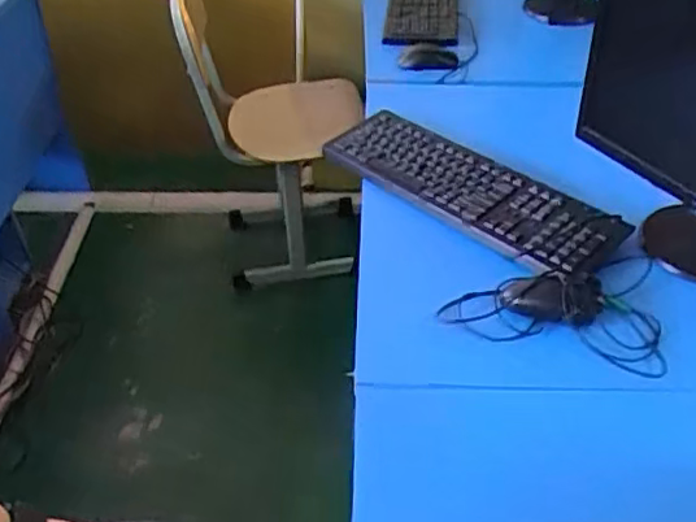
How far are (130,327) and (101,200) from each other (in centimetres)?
44.4

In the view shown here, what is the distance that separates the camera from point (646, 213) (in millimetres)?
1011

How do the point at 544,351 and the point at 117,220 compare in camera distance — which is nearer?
the point at 544,351

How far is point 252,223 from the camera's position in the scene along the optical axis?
2.211 metres

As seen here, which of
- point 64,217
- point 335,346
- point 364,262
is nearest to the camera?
point 364,262

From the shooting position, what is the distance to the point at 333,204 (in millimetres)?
2220

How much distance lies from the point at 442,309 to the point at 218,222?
4.900ft

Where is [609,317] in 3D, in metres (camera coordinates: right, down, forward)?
(0.307, 0.066, 0.864)

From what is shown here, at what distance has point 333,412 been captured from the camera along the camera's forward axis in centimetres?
204.2

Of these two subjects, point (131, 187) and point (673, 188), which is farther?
point (131, 187)

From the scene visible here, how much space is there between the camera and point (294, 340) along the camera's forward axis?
6.899 feet

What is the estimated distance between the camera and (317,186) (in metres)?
2.235

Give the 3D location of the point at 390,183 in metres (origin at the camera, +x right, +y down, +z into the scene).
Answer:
(0.061, -0.111, 1.057)

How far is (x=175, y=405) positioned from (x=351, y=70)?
1107mm

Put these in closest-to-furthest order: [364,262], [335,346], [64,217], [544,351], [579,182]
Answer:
[544,351] < [364,262] < [579,182] < [335,346] < [64,217]

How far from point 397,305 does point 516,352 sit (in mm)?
151

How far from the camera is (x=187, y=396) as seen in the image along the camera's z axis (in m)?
2.128

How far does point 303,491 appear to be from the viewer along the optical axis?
202.4cm

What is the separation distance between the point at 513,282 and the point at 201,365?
1434 mm

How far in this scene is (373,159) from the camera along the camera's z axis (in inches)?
42.92

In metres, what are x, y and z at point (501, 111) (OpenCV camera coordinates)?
(0.274, -0.267, 1.313)

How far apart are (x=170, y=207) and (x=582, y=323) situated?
164.8 cm
